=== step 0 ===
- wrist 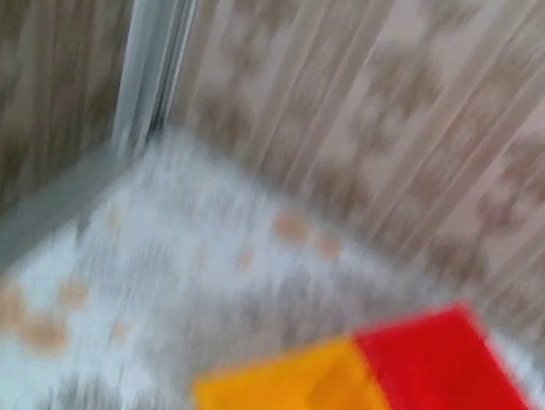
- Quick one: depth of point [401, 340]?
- 0.428 meters
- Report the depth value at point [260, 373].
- 0.362 meters
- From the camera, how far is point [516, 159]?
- 0.492 meters
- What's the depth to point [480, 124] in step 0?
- 0.490 meters
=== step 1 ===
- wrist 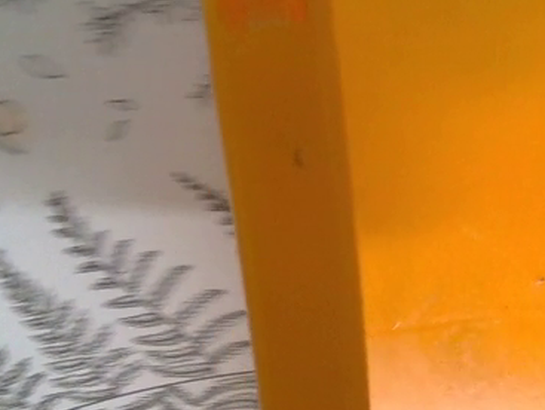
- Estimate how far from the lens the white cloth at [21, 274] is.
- 0.139 meters
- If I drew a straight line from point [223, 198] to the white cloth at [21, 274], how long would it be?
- 0.051 meters
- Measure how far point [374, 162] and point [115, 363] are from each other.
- 0.079 meters
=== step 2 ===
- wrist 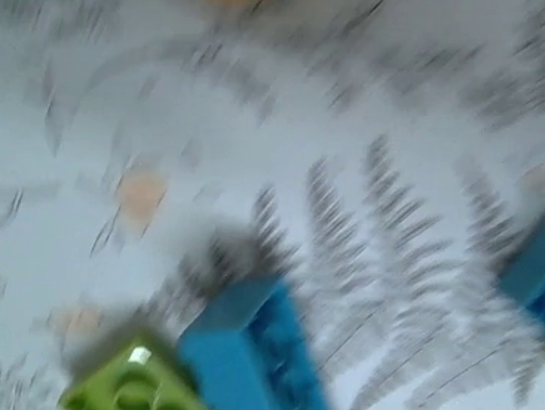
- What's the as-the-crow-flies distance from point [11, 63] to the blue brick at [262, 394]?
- 0.112 meters
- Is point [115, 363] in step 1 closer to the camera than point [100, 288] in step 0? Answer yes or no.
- Yes
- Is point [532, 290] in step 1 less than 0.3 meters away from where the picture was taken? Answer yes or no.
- Yes
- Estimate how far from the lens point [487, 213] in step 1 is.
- 0.127 meters
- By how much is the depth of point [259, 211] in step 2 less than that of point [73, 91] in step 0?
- 0.344 meters
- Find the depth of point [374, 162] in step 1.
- 0.126 meters
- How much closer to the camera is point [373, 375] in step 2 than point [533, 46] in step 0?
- 0.245 meters
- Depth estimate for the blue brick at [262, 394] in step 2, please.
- 0.153 meters
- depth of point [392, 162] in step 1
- 0.126 meters
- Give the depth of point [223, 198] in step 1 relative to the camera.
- 0.134 meters
